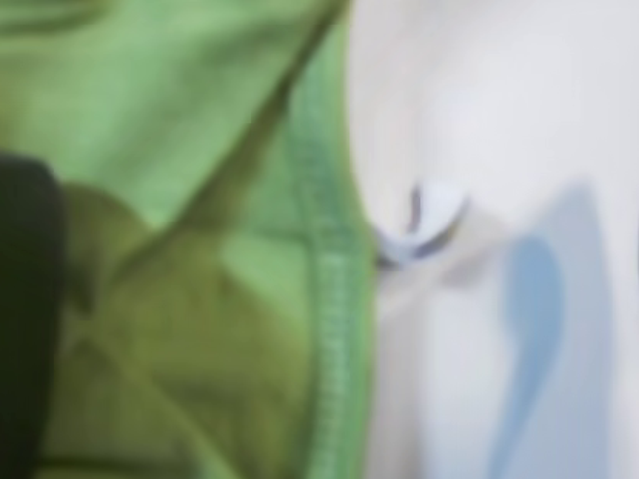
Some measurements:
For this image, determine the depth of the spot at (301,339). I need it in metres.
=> About 0.094 metres.
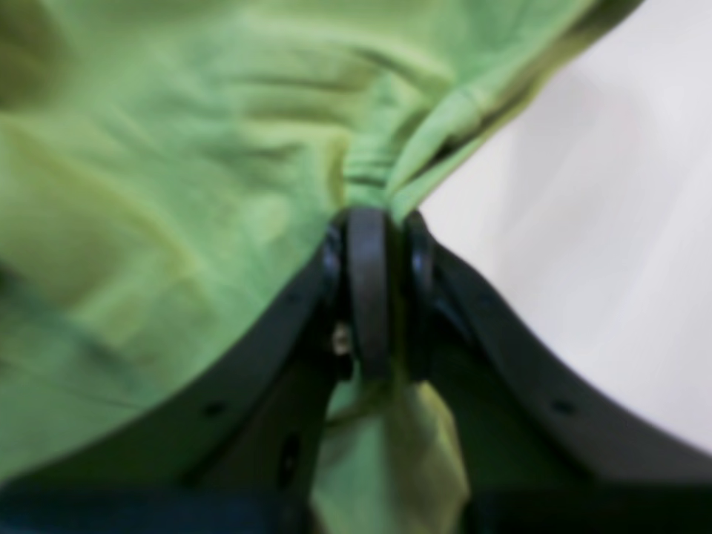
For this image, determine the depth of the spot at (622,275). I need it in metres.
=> About 0.160 metres.
